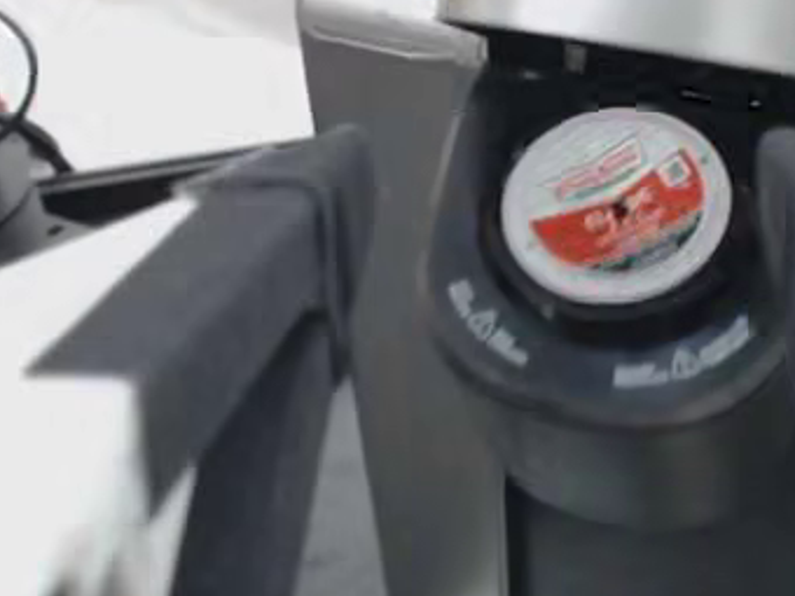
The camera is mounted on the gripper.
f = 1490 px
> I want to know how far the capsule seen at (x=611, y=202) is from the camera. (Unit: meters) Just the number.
0.304
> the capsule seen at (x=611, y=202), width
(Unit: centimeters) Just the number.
4.7
